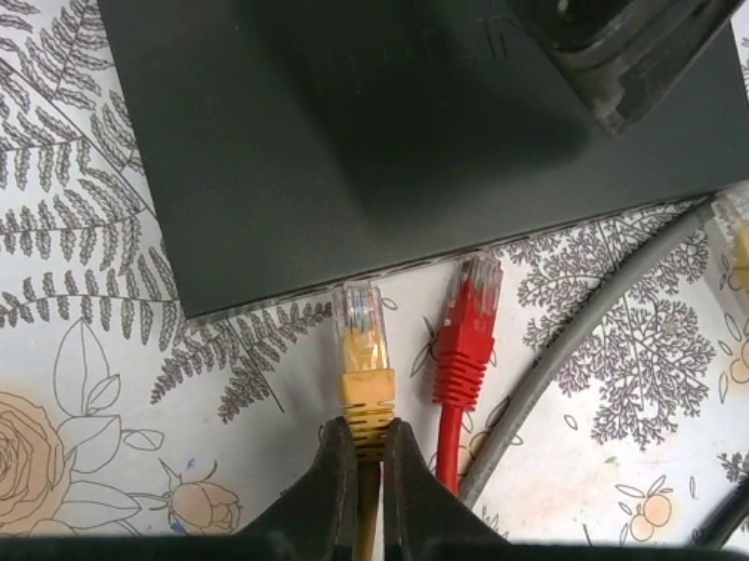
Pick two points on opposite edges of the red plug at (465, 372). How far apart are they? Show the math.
True span ≈ 1.3 cm
Edges: (439, 366), (483, 377)
Apparent span = √((483 - 439)² + (377 - 366)²) = 45 px
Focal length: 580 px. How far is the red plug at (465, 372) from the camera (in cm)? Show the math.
Depth = focal length · true span / apparent span = 580 · 1.3 / 45 = 16.8 cm
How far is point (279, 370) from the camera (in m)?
0.161
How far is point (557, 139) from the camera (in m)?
0.146
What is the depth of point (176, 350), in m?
0.157
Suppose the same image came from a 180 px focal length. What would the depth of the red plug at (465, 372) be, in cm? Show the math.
Depth = focal length · true span / apparent span = 180 · 1.3 / 45 = 5.2 cm
